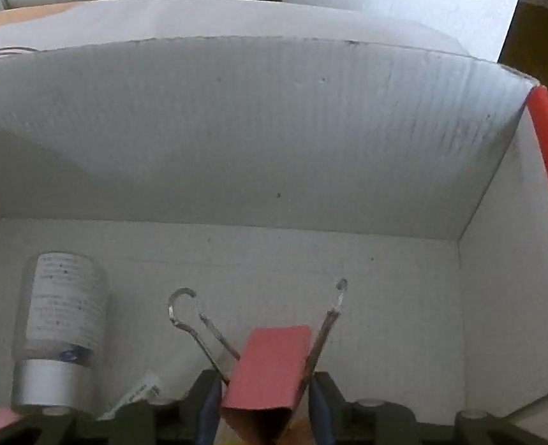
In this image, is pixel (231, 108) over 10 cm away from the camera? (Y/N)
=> Y
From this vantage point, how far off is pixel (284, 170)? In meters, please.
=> Looks like 0.204 m.
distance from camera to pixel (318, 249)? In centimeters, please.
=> It's about 23.1 cm away.
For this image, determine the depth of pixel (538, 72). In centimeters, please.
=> 151.4 cm.
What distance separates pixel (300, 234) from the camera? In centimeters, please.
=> Maybe 23.6 cm.
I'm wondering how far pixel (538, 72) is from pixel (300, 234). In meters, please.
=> ~1.705 m
